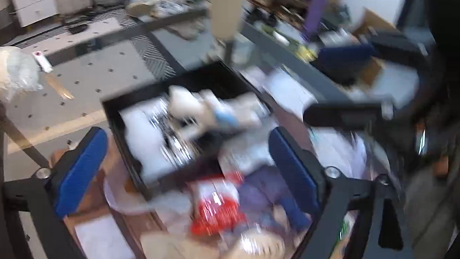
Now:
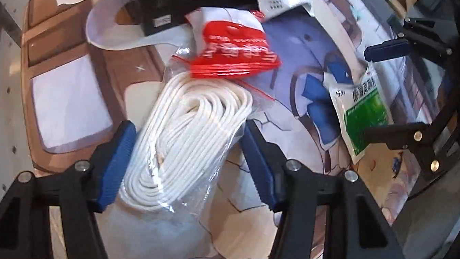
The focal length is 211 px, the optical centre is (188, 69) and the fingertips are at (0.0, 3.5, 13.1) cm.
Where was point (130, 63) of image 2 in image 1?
[140, 221]
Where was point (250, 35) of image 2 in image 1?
[227, 203]
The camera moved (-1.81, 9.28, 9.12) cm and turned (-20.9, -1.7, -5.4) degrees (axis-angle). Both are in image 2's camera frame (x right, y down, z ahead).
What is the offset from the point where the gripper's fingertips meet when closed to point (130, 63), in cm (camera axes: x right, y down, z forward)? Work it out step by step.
Same point in image 1: (140, 221)
Lens distortion: too large to triangulate
Estimated depth ≈ 14.8 cm
Right of the camera = (x − centre x) × depth ÷ focal length = (130 − 188) × 14.8 ÷ 211 = -4.1 cm
Down from the camera = (y − centre y) × depth ÷ focal length = (63 − 69) × 14.8 ÷ 211 = -0.4 cm
Offset = (right, down, depth) − fingertips = (-4.1, -0.4, 14.8) − (0.0, 3.5, 13.1) = (-4.1, -3.9, 1.7) cm
Would closing now pinch that exact spot? no
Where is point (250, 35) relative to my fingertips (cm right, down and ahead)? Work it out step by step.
Same point in image 1: (227, 203)
Lens distortion: too large to triangulate
Estimated depth ≈ 13.3 cm
Right of the camera ≈ 4.1 cm
Down from the camera ≈ -2.2 cm
Offset = (right, down, depth) − fingertips = (4.1, -2.2, 13.3) − (0.0, 3.5, 13.1) = (4.1, -5.7, 0.2) cm
Would closing now pinch that exact spot? no
